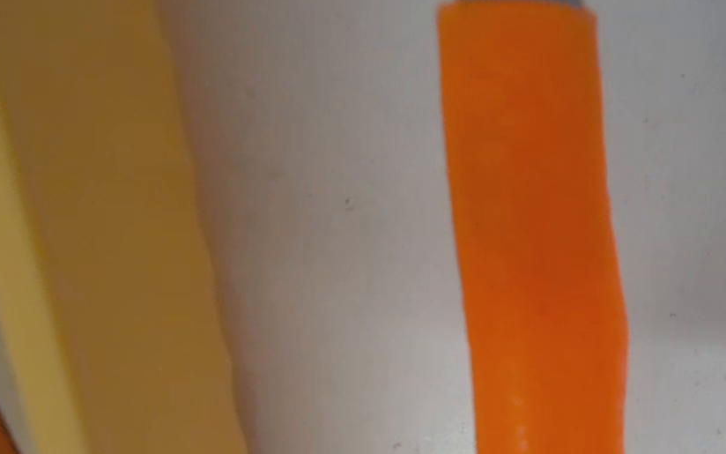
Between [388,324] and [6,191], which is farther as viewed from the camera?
[388,324]

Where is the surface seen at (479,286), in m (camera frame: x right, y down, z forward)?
(0.013, 0.006, 0.067)

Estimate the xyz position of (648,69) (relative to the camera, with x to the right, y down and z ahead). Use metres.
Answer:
(0.063, -0.033, 0.129)

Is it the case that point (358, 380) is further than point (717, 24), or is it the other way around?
point (358, 380)

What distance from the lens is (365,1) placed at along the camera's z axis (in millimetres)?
147

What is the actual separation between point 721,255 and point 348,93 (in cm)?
9.4

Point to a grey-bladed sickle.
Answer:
(542,361)

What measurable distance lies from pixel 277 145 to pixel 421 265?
4.2cm

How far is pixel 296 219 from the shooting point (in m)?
0.155

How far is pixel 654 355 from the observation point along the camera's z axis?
131 millimetres

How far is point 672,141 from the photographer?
0.128m

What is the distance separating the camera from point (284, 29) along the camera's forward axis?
0.500ft

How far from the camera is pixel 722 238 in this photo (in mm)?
126

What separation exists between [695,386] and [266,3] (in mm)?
130

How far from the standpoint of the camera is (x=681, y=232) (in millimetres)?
128

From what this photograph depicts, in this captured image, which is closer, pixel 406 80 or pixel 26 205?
pixel 26 205

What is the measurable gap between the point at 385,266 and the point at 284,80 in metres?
0.045

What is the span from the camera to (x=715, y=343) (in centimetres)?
12.7
